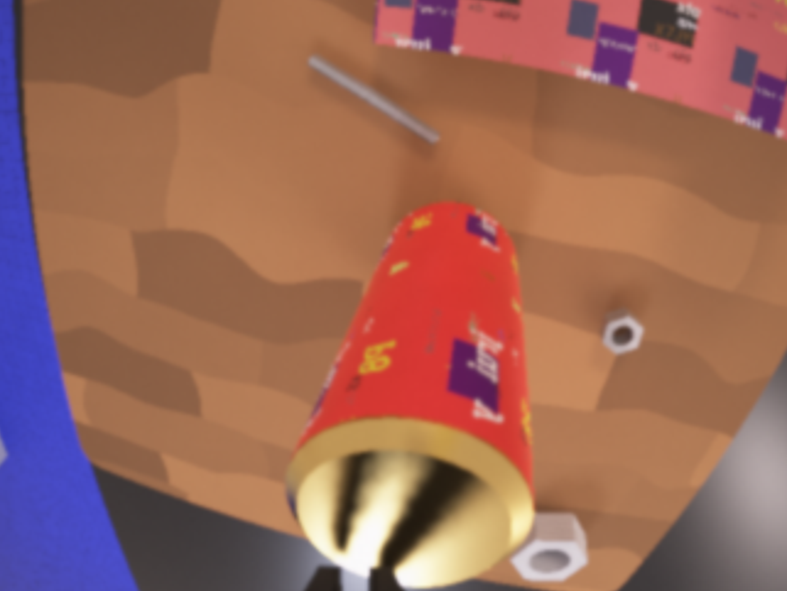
The side of the gripper that the nut seen at 550,535 is on is the right.
The forward offset of the nut seen at 550,535 from the gripper's fingertips along the tool axis is 10.9 cm.
The forward distance from the fingertips along the tool axis to the driver bit is 12.8 cm.
From the wrist cam's viewpoint, getting the tool on the can seen at 425,410 means going up.
The forward offset of the nut seen at 626,337 from the gripper's fingertips along the tool axis is 11.2 cm.
Taken left-right from the claw, the can seen at 425,410 is located 1.3 cm right.
Seen from the gripper's frame, the fingertips reach the point at 243,172 by moving 4.8 cm left, 6.1 cm up and 14.6 cm forward.
